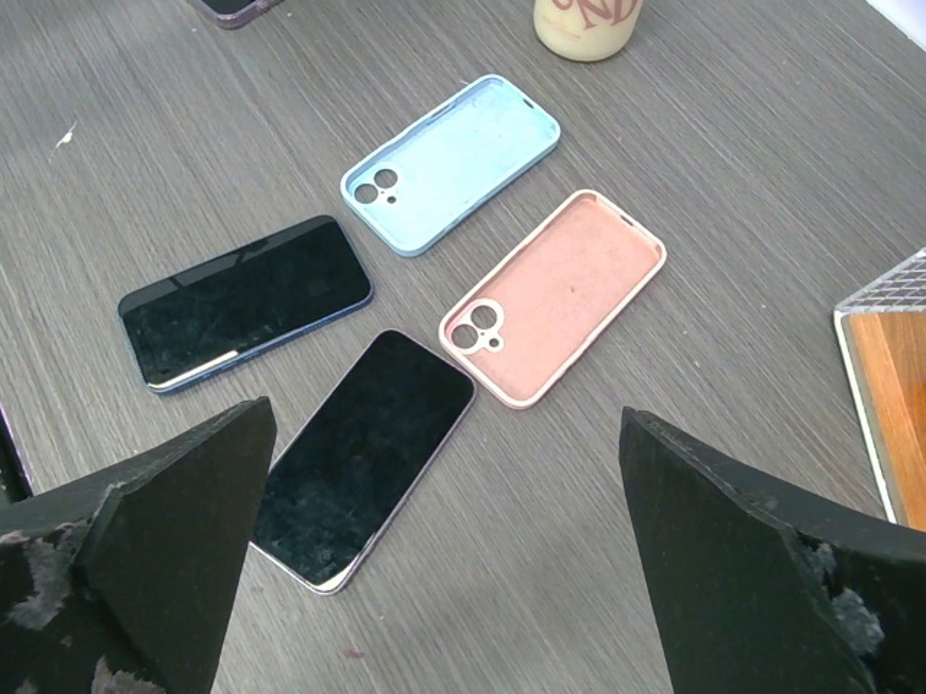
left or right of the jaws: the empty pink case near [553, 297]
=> right
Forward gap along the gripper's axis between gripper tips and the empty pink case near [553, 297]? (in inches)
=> around 7.7 inches
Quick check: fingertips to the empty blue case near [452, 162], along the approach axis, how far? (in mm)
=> around 293 millimetres
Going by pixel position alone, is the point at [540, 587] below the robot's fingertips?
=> yes
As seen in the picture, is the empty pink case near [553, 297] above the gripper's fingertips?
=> yes
